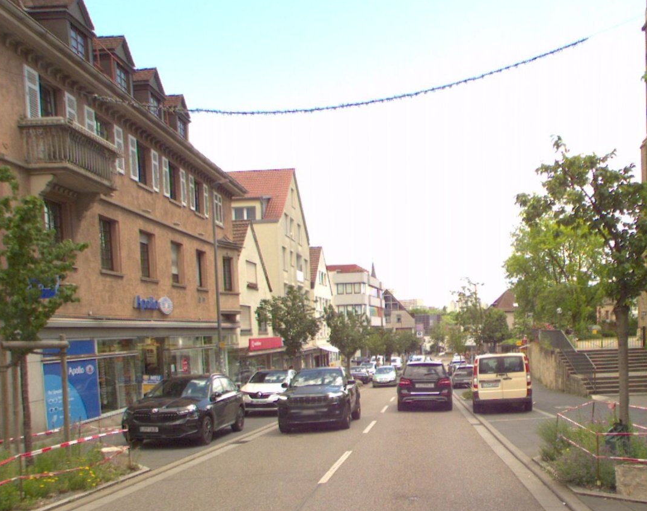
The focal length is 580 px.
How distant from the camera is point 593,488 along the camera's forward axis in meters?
6.12

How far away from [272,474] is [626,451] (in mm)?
5092

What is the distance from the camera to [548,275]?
49357mm

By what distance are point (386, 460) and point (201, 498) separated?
3.25 meters

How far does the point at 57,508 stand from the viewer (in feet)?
24.0

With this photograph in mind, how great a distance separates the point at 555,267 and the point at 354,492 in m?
48.4

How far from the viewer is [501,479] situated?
7.15m

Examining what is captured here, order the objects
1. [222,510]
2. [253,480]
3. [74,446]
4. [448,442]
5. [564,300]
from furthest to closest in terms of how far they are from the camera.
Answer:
[564,300] → [448,442] → [74,446] → [253,480] → [222,510]

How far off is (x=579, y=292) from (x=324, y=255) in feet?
85.9

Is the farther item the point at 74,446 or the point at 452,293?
the point at 452,293

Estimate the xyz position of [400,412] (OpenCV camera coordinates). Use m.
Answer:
(2.60, 5.10, 18.67)

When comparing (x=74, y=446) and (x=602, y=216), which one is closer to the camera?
(x=602, y=216)

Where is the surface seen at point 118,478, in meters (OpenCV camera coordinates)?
(-3.02, 3.32, 8.88)

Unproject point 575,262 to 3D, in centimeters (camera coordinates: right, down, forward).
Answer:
(2011, 37, 4460)

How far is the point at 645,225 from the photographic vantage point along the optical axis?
7.25 m

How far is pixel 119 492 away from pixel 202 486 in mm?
1225

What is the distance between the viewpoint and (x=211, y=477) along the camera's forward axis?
878 cm

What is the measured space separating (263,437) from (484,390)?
711 centimetres

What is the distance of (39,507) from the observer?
23.9 feet

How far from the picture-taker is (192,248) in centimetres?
2545

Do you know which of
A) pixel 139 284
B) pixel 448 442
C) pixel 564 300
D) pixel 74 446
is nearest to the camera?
pixel 74 446

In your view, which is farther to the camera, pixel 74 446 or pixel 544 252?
pixel 544 252

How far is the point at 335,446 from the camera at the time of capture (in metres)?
11.2
